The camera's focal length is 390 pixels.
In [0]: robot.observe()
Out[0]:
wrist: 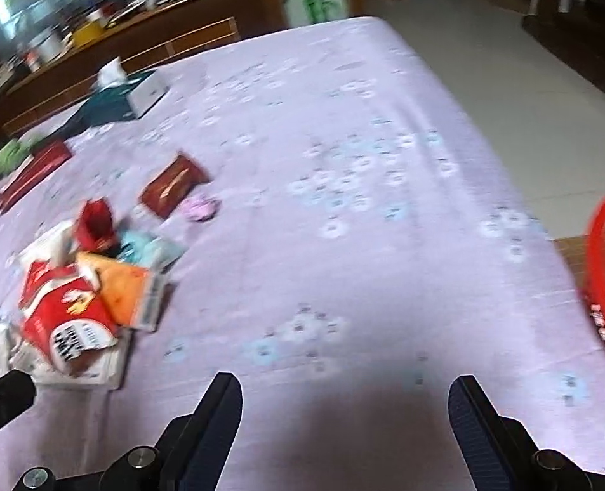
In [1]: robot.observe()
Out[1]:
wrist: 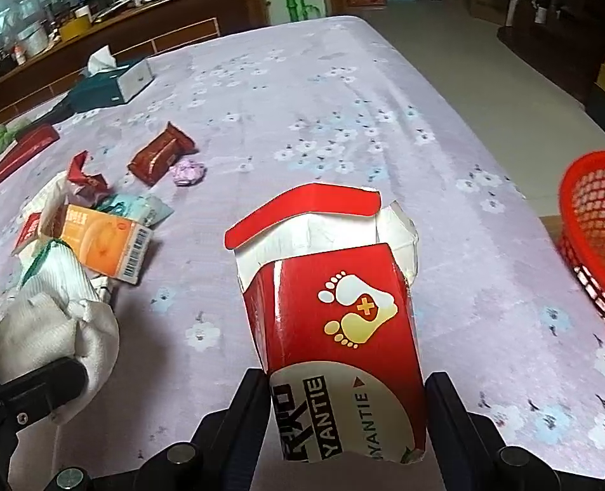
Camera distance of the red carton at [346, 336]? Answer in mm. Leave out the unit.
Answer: 113
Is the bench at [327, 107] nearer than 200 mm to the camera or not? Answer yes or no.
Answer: No.
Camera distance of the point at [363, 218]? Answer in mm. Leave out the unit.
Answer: 131
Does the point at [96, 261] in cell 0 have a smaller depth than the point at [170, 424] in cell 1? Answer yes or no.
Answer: No.
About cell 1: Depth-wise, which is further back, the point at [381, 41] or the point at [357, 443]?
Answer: point at [381, 41]
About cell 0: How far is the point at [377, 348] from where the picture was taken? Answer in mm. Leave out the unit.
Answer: 237
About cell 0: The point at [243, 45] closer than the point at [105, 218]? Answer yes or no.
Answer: No.
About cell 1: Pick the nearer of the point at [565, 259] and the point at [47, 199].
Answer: point at [565, 259]
